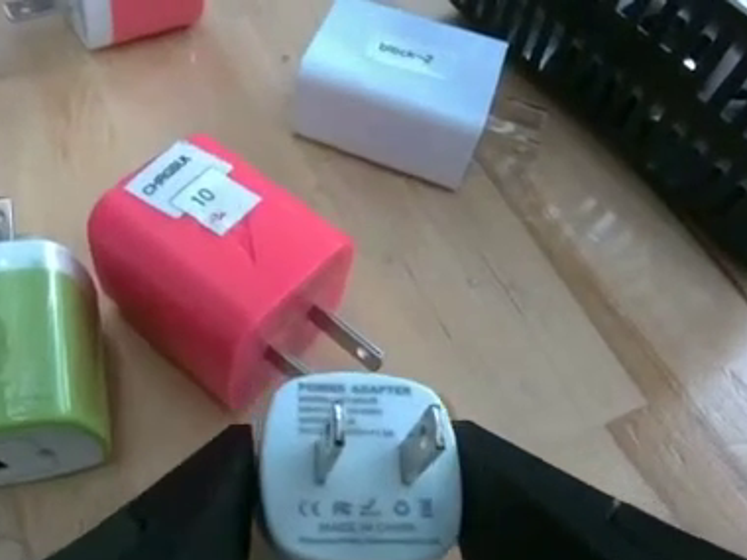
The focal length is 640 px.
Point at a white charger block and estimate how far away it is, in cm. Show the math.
Pixel: (396, 87)
Endpoints: (305, 56), (485, 118)
Span in the image = √((485 − 305)² + (118 − 56)²) = 190 px
Real span ≈ 4.5 cm
Distance = focal length × real span ÷ span in the image = 640 × 4.5 ÷ 190 = 15.2 cm
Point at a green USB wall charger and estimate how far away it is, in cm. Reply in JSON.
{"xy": [12, 409], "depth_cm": 9.9}
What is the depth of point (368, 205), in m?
0.16
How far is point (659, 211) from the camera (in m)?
0.17
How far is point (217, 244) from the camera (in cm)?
11.1
